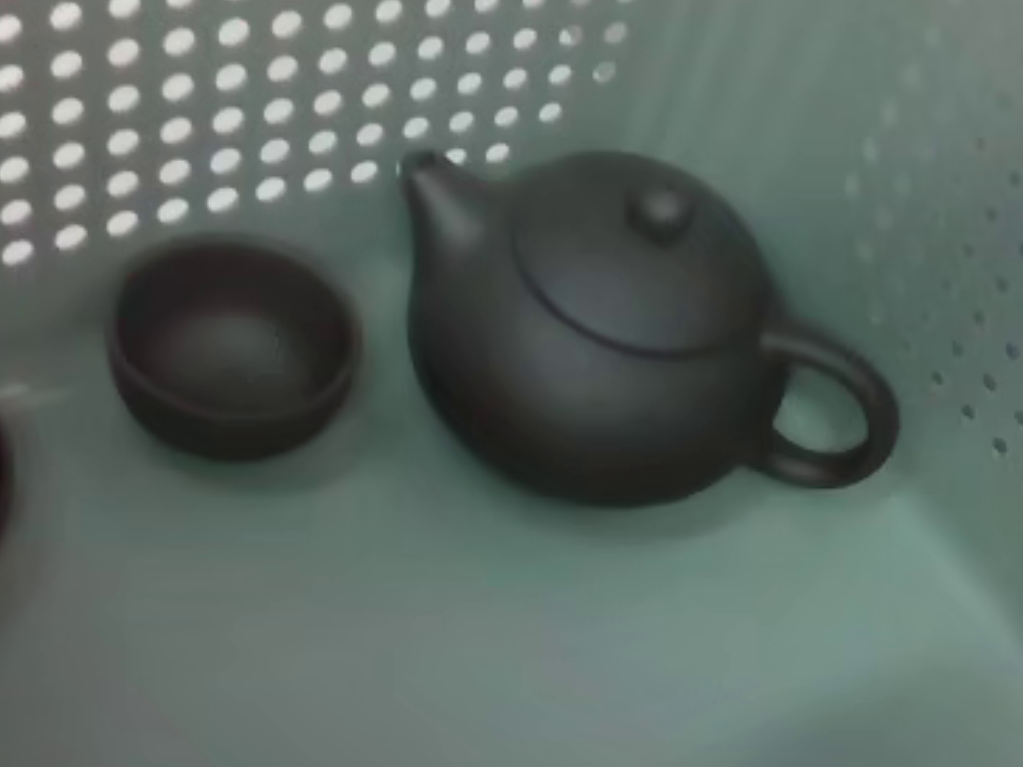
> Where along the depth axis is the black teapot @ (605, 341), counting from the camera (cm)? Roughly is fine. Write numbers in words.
thirty-three centimetres
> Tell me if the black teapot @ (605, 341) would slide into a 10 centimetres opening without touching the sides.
yes
